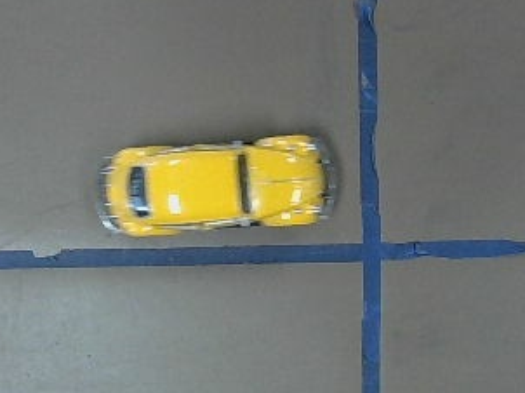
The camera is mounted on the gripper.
The yellow beetle car has a width of 43 millimetres.
The actual length of the yellow beetle car is close to 129 millimetres.
